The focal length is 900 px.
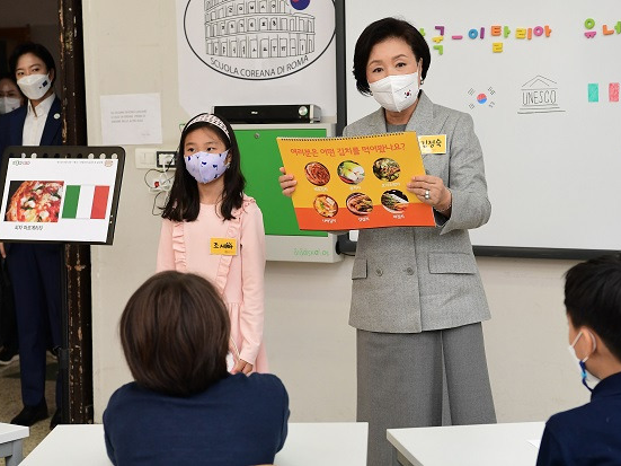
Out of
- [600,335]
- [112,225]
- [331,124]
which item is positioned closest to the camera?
[600,335]

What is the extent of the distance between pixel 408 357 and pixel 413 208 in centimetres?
46

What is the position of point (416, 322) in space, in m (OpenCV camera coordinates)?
(0.31, 0.26, 2.64)

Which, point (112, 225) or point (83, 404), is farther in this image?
point (83, 404)

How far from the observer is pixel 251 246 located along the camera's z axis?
306cm

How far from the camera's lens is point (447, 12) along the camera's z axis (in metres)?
3.68

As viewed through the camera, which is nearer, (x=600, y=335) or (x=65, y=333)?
(x=600, y=335)

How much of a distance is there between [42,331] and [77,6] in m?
1.62

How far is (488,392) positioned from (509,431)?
0.59 meters

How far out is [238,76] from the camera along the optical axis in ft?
13.3

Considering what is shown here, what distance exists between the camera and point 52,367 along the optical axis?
19.3 feet

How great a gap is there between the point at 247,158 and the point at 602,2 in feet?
5.26

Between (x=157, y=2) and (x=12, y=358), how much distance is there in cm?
290

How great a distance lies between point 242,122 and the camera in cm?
399

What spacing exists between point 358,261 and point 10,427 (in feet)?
3.69

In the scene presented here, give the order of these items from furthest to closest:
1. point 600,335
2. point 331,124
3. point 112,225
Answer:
point 331,124 → point 112,225 → point 600,335

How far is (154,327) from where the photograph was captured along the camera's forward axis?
5.47 ft

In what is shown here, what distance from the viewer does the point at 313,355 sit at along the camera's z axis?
4109 millimetres

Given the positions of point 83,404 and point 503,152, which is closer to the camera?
point 503,152

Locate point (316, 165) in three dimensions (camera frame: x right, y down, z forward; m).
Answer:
(0.02, -0.20, 2.65)

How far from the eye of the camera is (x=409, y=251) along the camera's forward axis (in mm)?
2674

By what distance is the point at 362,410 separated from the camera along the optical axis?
2790mm

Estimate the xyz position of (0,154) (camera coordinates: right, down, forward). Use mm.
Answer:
(-1592, -405, 4609)
